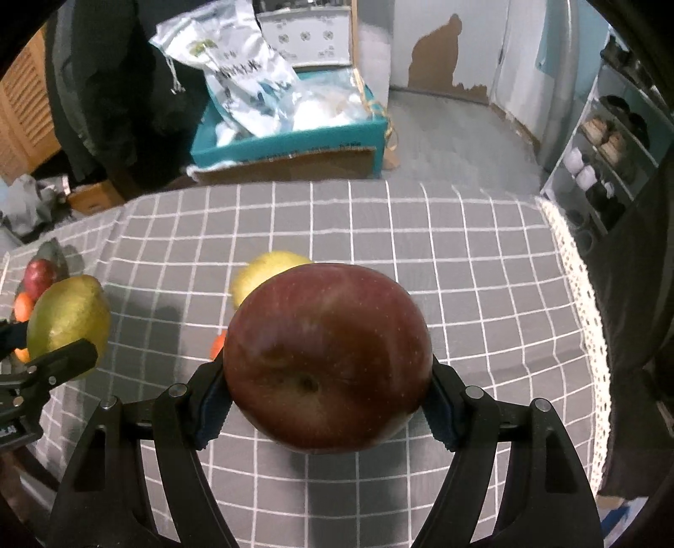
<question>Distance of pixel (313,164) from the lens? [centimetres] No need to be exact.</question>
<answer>about 44 centimeters</answer>
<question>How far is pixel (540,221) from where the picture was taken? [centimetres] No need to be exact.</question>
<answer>about 23 centimeters</answer>
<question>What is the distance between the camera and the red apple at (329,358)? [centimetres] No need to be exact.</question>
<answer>about 7 centimeters</answer>
